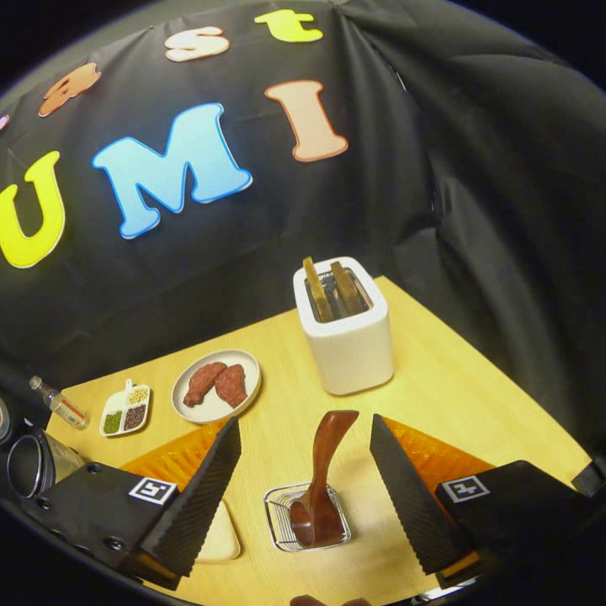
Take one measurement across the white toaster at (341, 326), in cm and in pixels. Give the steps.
Physical size ≈ 11.1 cm
Edge pixels: (306, 336), (389, 313)
Size in pixels = √((389 − 306)² + (336 − 313)²) = 86 px
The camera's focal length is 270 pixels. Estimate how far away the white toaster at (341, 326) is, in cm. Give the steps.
Distance = focal length × physical size ÷ size in pixels = 270 × 11.1 ÷ 86 = 34.8 cm
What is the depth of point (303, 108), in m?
0.516
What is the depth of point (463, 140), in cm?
48.4
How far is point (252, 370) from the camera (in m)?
0.510
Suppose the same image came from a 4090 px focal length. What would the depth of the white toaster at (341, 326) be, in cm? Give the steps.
Distance = focal length × physical size ÷ size in pixels = 4090 × 11.1 ÷ 86 = 527.9 cm
